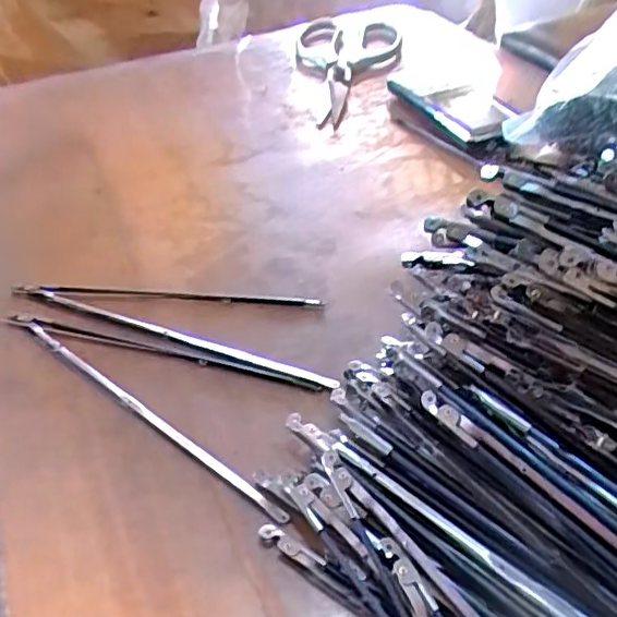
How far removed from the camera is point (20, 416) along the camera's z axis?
11.69 inches

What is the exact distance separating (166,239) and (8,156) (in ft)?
0.555

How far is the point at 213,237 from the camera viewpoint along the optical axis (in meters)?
0.388

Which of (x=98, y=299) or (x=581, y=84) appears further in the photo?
(x=581, y=84)

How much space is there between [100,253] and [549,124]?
0.972 ft

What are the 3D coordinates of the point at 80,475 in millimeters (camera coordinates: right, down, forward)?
(-95, 69, 269)

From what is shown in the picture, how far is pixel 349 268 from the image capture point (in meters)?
0.365

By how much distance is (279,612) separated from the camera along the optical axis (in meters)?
0.226

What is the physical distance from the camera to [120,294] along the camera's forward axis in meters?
0.350

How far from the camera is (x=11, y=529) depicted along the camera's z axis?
0.252 m

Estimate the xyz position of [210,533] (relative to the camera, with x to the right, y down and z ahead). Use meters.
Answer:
(-0.037, 0.086, 0.249)

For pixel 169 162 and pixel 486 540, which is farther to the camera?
pixel 169 162

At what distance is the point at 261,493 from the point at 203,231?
187 mm

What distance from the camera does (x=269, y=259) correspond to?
37.1 centimetres

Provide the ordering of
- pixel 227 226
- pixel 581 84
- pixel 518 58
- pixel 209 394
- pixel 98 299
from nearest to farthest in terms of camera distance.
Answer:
pixel 209 394
pixel 98 299
pixel 227 226
pixel 581 84
pixel 518 58

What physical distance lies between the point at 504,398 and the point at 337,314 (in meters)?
0.122

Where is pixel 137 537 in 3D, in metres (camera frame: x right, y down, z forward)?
(-0.065, 0.088, 0.249)

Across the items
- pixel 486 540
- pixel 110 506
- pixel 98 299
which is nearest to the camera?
pixel 486 540

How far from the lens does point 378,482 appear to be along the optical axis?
0.245 metres

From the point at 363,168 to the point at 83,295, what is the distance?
0.204 m

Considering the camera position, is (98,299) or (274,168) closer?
(98,299)

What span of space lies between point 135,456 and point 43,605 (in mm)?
65

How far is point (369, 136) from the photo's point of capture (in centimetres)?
48.9
